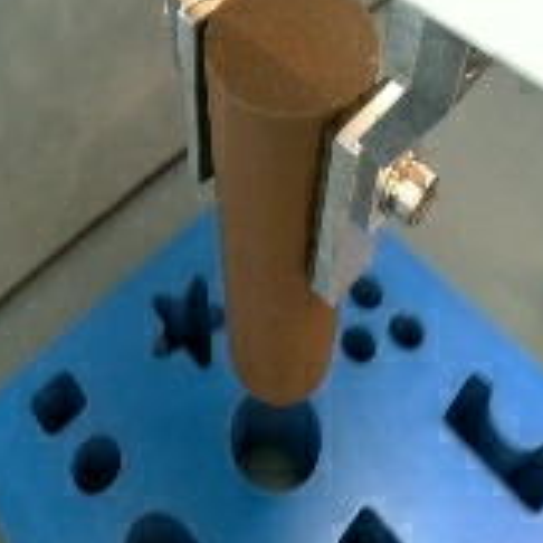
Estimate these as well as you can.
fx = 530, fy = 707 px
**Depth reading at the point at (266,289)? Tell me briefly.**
About 15 centimetres.

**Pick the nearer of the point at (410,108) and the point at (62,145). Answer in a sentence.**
The point at (410,108) is closer to the camera.

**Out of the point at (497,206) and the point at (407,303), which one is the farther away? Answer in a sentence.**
It's the point at (497,206).

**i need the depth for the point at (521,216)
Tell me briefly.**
40 centimetres, roughly.

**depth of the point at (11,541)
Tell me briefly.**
21 centimetres, roughly.

